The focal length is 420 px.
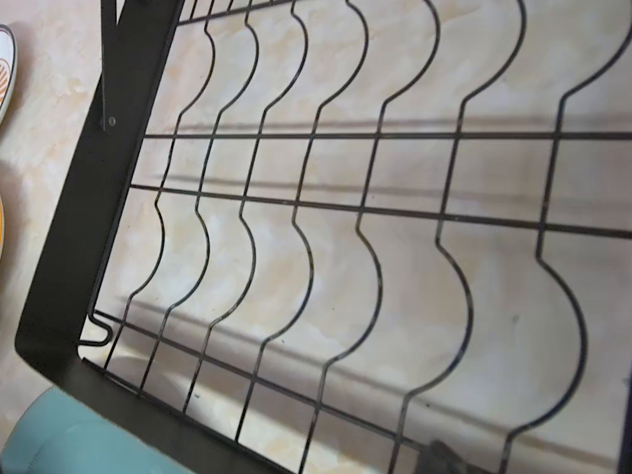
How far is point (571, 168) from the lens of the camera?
208 millimetres

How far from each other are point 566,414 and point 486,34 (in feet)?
0.531

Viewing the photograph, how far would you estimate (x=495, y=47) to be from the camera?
0.758ft

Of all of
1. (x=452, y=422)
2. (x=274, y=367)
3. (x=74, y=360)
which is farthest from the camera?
(x=74, y=360)

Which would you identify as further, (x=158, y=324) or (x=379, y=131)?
(x=158, y=324)

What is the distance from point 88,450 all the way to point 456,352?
0.789 ft

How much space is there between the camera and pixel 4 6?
1.703 feet

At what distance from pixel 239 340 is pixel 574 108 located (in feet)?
0.610

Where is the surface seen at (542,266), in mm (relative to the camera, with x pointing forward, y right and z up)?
(203, 88, -11)

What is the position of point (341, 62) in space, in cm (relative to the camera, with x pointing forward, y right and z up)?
(25.8, 1.2, 9.6)

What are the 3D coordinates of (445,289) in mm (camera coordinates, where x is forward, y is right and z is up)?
(214, 54, -22)

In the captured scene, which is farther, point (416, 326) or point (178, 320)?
point (178, 320)

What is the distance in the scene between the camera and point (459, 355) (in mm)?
207

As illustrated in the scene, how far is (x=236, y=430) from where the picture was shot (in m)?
0.233

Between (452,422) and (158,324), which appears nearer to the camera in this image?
(452,422)

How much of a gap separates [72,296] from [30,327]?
0.033 meters

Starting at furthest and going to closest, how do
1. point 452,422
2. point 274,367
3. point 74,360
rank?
point 74,360 → point 274,367 → point 452,422

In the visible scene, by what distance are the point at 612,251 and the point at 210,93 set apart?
238mm

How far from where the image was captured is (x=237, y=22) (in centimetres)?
30.8

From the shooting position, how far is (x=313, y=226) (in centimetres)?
24.0

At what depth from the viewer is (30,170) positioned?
390 mm

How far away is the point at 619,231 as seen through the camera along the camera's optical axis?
19.8 cm

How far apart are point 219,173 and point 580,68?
0.612ft
